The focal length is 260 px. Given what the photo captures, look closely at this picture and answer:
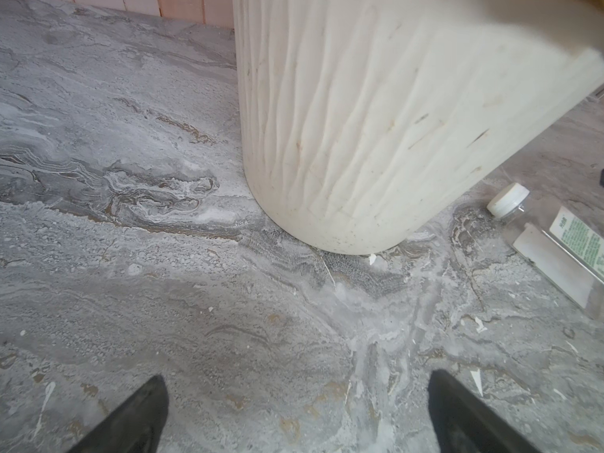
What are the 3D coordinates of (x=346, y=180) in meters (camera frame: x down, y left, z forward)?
(-0.028, -0.029, 0.174)

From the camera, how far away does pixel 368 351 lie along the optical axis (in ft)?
0.731

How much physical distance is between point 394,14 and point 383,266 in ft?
0.673

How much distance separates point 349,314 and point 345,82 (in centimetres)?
17.6

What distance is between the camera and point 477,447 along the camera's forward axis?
6.9 cm

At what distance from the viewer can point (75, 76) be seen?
1.008 feet

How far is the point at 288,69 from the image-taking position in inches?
5.58

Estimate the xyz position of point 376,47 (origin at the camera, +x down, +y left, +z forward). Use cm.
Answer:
(-6.8, -3.0, 11.1)

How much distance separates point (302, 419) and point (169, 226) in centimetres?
18.6

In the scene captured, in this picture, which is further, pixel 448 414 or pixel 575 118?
pixel 575 118

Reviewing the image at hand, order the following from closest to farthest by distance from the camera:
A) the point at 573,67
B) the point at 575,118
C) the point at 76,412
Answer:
the point at 573,67 → the point at 76,412 → the point at 575,118

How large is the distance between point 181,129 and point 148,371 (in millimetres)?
232

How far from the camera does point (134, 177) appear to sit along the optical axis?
25.8 cm

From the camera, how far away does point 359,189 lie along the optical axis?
0.178 metres

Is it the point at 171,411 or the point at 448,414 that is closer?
the point at 448,414

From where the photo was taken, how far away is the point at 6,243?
0.206 m

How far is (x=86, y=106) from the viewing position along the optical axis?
28.9 cm

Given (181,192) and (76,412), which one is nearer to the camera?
(76,412)

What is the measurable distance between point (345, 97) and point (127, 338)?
0.211 meters

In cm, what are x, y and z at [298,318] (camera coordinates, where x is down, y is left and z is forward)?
(7.4, 0.3, 22.5)

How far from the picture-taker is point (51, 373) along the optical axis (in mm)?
172

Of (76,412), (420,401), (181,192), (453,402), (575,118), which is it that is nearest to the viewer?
(453,402)

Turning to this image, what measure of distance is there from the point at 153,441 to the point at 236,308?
13.7 cm
